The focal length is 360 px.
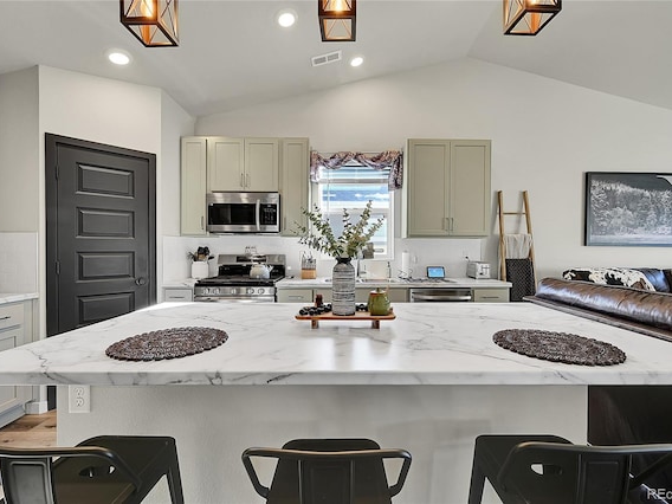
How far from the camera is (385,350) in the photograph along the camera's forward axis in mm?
1188

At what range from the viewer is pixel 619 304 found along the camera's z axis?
1655 millimetres

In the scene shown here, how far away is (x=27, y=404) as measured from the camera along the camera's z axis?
2854mm

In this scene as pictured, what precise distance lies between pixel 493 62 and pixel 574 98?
1057mm

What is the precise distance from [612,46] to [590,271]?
228 cm

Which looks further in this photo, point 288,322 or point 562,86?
point 562,86

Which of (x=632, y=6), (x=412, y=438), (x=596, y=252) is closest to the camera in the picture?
(x=412, y=438)

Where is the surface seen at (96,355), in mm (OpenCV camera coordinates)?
(-753, 327, 1147)

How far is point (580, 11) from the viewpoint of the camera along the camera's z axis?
308 centimetres

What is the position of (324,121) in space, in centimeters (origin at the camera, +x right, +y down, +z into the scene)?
(-13, -153, 420)

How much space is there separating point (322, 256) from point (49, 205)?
253 centimetres

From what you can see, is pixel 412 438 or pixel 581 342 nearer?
pixel 581 342

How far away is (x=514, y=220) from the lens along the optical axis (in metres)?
4.19

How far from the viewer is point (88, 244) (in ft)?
10.2

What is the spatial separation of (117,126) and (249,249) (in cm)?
170

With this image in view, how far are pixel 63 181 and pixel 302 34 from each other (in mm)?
2329

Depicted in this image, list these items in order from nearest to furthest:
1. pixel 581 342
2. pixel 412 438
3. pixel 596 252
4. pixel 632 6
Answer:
pixel 581 342, pixel 412 438, pixel 632 6, pixel 596 252

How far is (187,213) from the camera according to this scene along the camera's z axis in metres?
3.81

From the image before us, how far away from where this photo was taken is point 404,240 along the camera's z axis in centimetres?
420

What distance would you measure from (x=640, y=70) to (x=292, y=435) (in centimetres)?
480

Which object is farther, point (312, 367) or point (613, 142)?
point (613, 142)

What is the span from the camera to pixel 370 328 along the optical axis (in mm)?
1525

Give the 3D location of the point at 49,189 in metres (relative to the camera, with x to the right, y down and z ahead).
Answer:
(-2.29, -0.50, 2.92)
